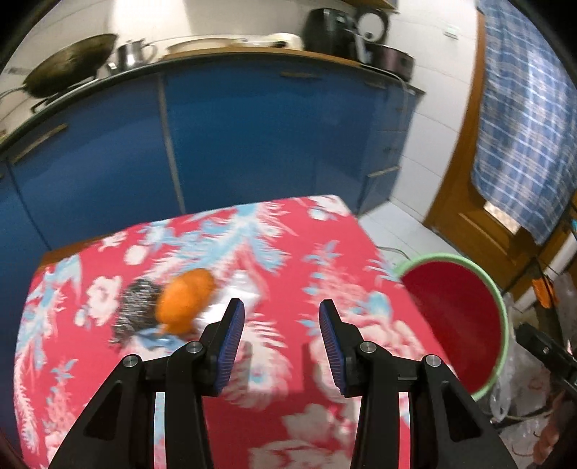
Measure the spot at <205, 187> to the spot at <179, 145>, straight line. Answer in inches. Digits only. 5.4
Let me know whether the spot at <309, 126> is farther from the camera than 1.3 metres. No
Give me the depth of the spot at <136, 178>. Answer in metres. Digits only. 0.398
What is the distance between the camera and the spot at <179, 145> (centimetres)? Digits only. 42.2
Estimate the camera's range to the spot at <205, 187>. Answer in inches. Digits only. 21.1
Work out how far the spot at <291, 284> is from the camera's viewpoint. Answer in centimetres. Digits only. 23.3
